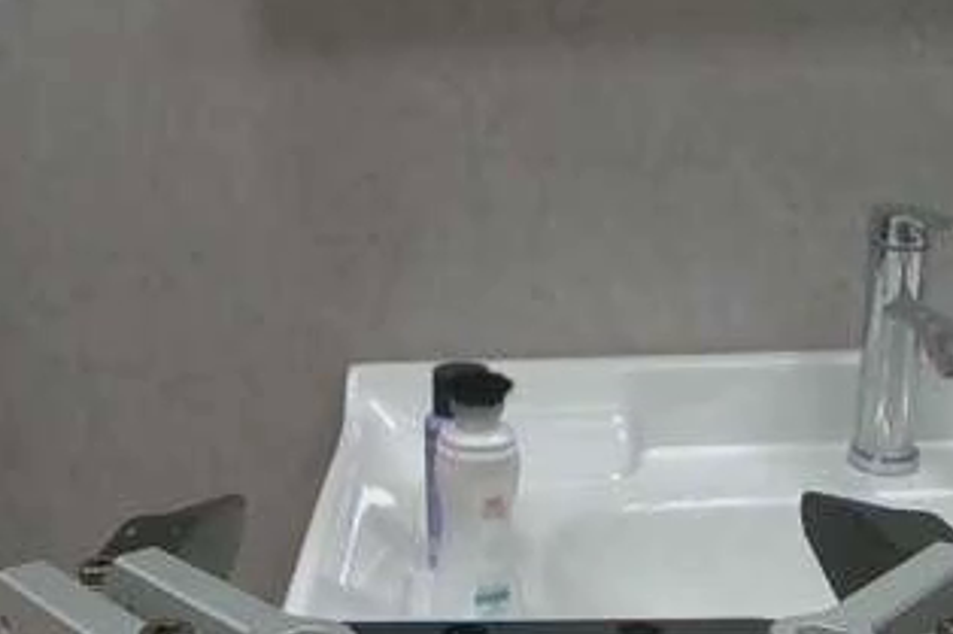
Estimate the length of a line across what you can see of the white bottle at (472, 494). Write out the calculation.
True size ~ 3.9 cm
Opposite edges: (438, 494), (517, 494)
Apparent size = 517 - 438 = 79 px
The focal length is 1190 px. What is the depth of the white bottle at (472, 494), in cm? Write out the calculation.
Distance = focal length * true size / apparent size = 1190 * 3.9 / 79 = 58.7 cm
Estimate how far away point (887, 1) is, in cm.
87.9
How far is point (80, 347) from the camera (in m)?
0.919
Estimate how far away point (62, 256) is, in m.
0.908
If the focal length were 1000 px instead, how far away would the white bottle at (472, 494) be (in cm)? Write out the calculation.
Distance = focal length * true size / apparent size = 1000 * 3.9 / 79 = 49.4 cm
